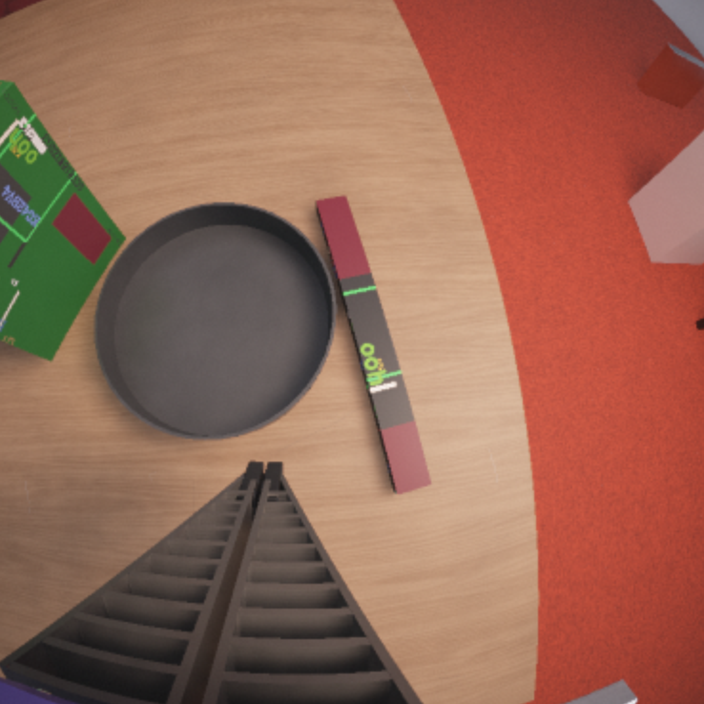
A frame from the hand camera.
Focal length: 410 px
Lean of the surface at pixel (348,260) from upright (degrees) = 90
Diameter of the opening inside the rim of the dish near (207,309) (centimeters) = 14.3
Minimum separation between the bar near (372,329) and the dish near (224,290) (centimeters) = 0.9
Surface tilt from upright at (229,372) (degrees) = 90
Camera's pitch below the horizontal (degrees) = 75
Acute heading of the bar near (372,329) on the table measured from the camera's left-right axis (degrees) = 75
